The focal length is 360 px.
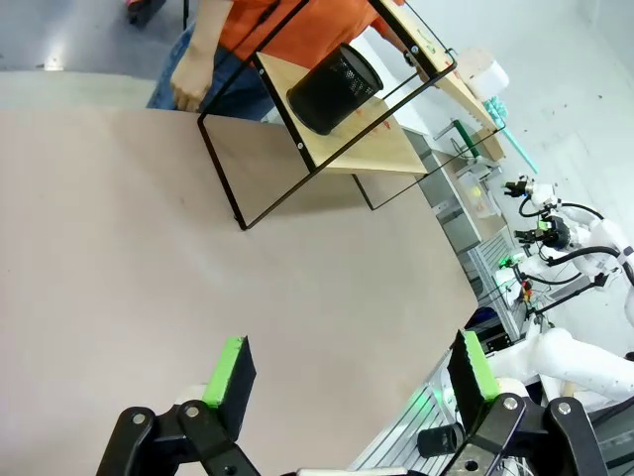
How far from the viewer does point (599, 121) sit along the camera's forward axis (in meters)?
2.415

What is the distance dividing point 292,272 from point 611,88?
139.13 inches

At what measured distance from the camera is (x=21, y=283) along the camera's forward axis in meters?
0.266

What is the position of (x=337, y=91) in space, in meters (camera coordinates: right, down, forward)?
(0.016, -0.207, 0.418)

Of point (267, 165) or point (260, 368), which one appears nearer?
point (260, 368)

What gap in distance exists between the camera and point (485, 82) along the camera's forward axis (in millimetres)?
498

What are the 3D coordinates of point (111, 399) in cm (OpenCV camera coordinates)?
(-21.0, 14.0, 29.1)

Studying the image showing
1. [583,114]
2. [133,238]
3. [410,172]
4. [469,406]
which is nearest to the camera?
[469,406]

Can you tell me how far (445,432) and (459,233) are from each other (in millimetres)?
1393

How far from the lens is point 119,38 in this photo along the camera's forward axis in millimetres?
1478

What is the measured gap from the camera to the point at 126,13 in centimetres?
159.9

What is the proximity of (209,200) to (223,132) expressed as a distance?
0.504ft

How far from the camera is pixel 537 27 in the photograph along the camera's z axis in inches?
95.99

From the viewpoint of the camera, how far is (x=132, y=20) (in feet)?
5.266

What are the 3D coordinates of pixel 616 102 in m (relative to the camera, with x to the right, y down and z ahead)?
(2.681, -1.411, 2.260)

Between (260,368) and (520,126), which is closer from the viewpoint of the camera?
(260,368)

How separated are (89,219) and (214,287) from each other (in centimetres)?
18.2

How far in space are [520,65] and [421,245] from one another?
111.95 inches

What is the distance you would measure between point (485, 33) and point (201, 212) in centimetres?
326.1

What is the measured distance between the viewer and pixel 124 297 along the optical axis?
35.3 cm

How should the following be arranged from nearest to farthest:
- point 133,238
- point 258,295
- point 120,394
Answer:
point 120,394 → point 133,238 → point 258,295

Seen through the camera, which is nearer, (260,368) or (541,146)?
(260,368)

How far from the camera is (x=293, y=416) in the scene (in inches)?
17.45
